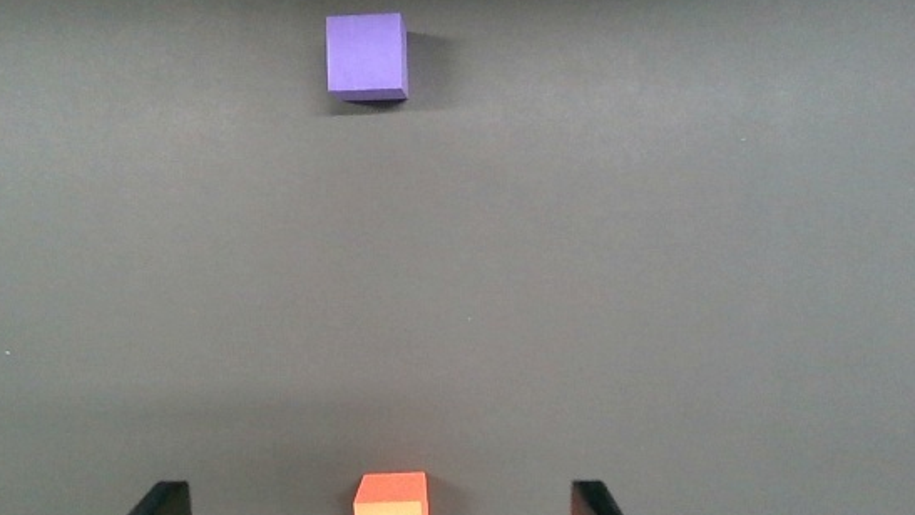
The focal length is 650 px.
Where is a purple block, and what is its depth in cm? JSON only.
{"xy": [363, 45], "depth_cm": 52.7}
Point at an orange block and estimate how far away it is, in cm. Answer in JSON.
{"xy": [390, 499], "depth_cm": 58.1}
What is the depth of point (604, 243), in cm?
58.7
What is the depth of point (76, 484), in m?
0.658
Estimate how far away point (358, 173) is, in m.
0.596
